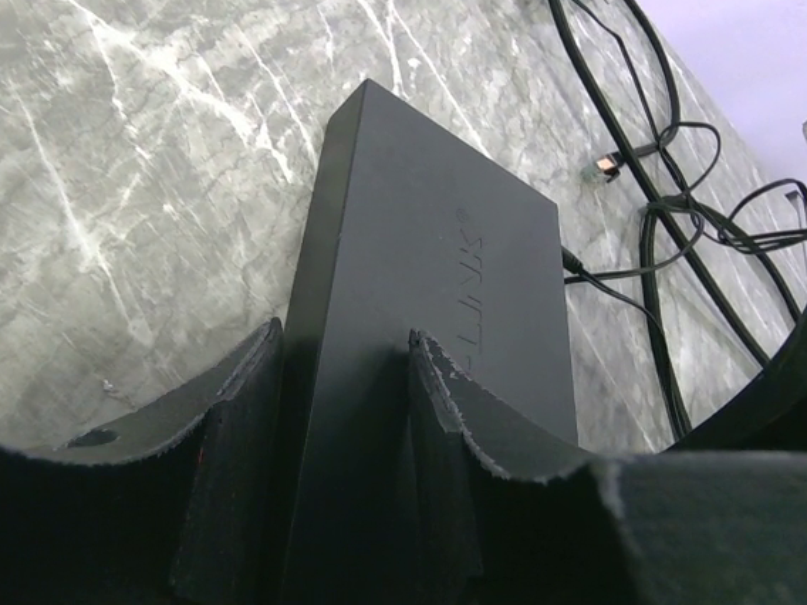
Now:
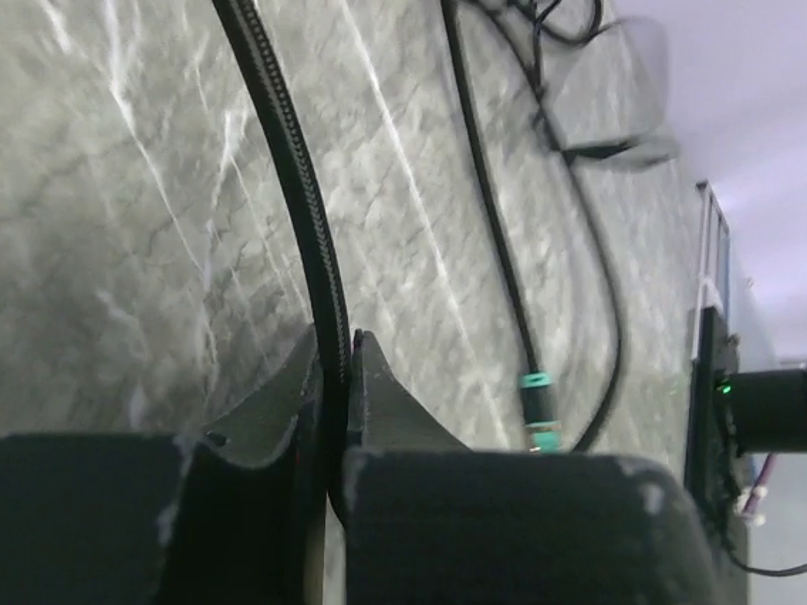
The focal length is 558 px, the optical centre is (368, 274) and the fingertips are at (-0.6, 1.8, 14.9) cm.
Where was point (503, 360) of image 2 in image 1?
[639, 381]
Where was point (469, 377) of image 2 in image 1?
[610, 398]
